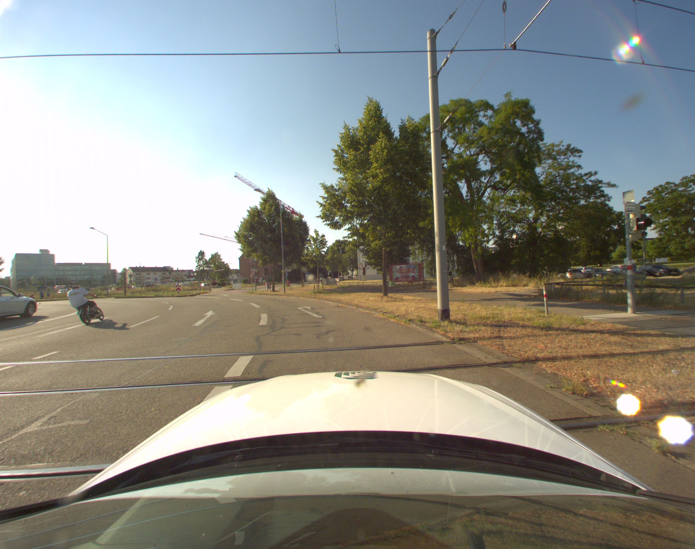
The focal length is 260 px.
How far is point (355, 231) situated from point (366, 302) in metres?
5.21

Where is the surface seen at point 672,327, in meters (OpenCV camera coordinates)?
(8.01, 1.35, 6.50)

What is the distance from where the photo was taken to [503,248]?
27.6 m

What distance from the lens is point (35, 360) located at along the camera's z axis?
5.37 metres

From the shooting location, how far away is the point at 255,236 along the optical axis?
90.4ft

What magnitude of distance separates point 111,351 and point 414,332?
7.20 m

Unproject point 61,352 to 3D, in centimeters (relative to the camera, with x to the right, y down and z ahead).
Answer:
(-666, 178, 594)

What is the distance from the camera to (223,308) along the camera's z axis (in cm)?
1487

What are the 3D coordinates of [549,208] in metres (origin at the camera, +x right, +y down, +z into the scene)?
(17.27, -5.54, 22.80)

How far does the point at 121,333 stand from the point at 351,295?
50.2 ft

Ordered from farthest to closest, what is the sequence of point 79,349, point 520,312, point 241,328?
point 520,312 → point 241,328 → point 79,349

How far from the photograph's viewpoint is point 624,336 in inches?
233

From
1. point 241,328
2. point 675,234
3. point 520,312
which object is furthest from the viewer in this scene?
point 675,234

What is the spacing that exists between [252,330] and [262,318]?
2.58 m

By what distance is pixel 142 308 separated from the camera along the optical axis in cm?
1659

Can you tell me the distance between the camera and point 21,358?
17.9 ft

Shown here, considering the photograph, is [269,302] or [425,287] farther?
[425,287]

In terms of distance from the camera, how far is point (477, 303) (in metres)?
11.7

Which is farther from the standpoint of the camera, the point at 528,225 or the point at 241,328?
the point at 528,225

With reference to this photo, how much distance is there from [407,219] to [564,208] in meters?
19.9

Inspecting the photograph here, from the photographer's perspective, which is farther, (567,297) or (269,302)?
(269,302)

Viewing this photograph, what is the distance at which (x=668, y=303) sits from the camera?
29.7 feet

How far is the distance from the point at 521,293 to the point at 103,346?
18.9 meters
